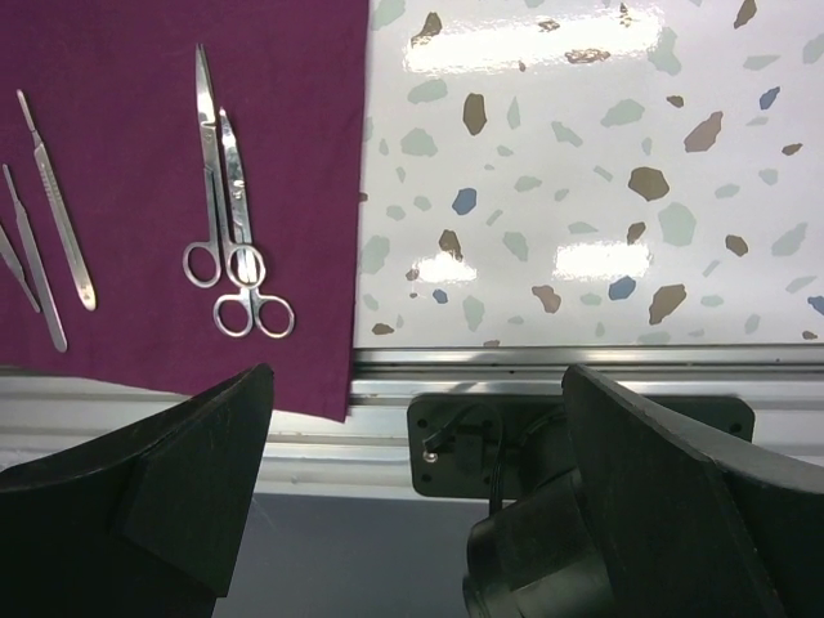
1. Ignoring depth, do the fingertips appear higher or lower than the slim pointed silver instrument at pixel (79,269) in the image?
Lower.
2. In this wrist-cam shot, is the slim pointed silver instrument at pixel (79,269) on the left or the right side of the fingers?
Left.
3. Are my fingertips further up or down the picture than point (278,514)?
Up.
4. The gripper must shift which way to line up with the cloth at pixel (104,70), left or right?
Left.
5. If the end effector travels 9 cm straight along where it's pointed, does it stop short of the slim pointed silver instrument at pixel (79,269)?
Yes.
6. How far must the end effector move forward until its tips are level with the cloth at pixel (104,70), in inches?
8.2 in.
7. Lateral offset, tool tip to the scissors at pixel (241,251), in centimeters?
10.7 cm to the left.
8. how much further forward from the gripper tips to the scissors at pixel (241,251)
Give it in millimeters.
142 mm.
